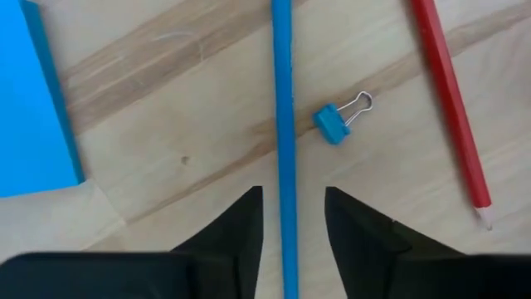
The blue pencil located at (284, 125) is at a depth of 11.2 cm.
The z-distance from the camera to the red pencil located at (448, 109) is 11.2 cm.
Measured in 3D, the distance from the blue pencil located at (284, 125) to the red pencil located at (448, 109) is 6.9 cm.
